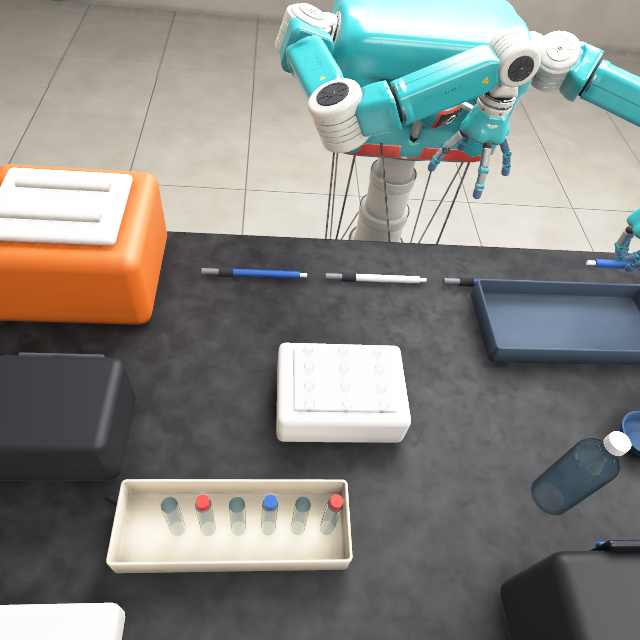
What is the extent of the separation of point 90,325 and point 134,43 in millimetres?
2912

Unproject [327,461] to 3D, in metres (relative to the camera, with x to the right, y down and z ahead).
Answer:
(0.013, 0.238, 0.894)

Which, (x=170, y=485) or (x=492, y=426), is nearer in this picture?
(x=170, y=485)

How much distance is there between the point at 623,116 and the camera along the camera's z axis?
1.127 m

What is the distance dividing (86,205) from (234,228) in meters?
1.463

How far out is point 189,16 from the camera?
3.548 m

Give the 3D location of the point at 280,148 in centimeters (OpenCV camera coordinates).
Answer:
(-20.5, -89.2, 276.7)

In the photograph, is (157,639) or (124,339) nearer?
(157,639)

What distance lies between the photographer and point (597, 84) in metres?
1.124

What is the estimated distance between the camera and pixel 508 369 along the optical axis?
104.7 cm

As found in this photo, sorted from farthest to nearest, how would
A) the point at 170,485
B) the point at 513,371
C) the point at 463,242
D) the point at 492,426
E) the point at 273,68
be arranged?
the point at 273,68 → the point at 463,242 → the point at 513,371 → the point at 492,426 → the point at 170,485

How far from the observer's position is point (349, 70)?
108.8 centimetres

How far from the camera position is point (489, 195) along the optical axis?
8.870 feet

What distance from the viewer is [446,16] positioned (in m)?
1.095

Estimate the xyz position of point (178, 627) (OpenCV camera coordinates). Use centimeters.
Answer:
(-19.4, 42.1, 72.8)

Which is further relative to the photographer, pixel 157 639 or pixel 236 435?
pixel 236 435

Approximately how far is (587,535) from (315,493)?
447 mm

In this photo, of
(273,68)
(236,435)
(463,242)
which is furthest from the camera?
(273,68)

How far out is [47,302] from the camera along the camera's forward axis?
0.942 meters

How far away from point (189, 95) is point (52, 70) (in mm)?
788

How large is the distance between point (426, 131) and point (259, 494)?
0.896m

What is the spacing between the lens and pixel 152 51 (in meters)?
3.227

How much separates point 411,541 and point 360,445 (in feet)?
0.566
